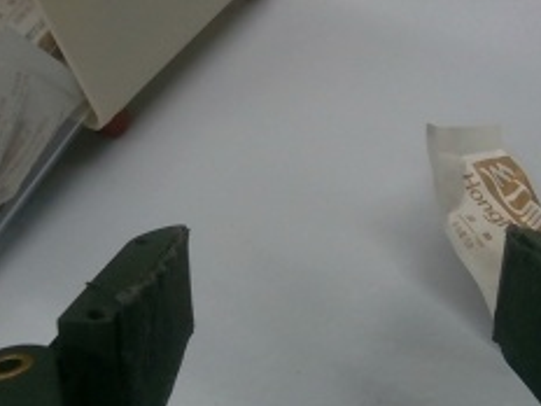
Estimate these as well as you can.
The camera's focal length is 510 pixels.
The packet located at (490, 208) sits sixteen centimetres from the camera.
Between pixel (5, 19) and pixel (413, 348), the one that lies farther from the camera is pixel (5, 19).
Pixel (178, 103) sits twenty-three centimetres from the camera.
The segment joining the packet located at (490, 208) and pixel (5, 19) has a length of eighteen centimetres.
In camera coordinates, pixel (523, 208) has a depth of fifteen centimetres.
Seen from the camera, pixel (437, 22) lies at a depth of twenty-four centimetres.
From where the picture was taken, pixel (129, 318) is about seven centimetres away.
